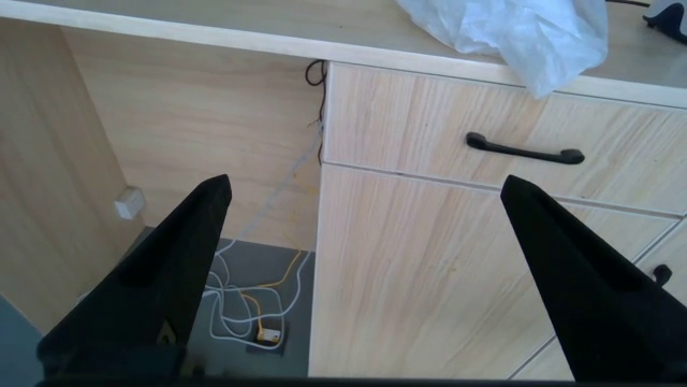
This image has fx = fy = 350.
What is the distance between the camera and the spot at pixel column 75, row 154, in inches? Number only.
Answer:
38.0
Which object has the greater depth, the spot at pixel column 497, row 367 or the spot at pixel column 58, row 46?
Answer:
spot at pixel column 58, row 46
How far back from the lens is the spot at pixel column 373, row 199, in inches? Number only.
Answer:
18.1
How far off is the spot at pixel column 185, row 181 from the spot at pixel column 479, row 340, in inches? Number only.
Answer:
38.2
